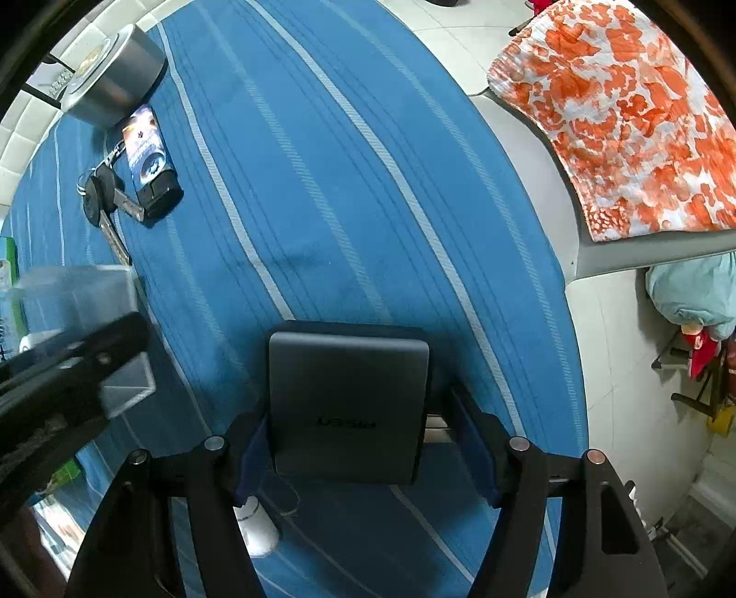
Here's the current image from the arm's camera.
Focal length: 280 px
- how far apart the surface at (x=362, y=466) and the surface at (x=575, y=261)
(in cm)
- 51.2 cm.
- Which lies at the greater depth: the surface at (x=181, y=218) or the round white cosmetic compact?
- Round white cosmetic compact not found.
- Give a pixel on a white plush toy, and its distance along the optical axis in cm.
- Not in frame.
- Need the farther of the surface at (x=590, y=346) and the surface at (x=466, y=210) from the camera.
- The surface at (x=590, y=346).
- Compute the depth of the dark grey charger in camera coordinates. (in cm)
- 8.8 cm.
